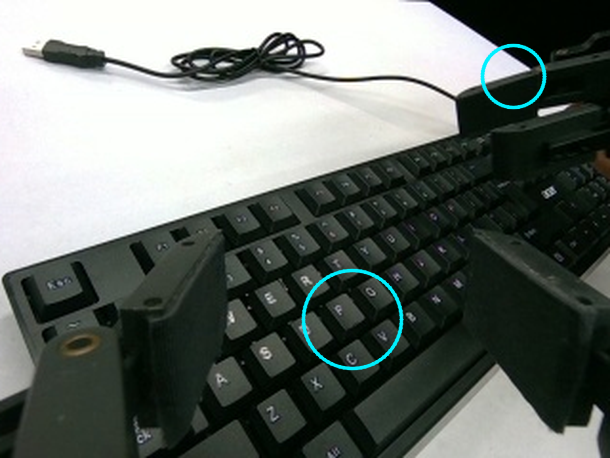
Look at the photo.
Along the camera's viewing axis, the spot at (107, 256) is 16.1 cm out.
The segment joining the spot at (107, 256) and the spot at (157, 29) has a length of 24.3 cm.
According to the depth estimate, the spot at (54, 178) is 20.4 cm from the camera.
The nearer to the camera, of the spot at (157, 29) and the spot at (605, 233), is the spot at (605, 233).
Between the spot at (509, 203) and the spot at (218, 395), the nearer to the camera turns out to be the spot at (218, 395).
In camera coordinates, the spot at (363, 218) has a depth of 21.3 cm.
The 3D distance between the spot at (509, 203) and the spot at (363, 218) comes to 11.9 cm.
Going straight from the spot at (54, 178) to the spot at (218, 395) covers 14.0 cm.
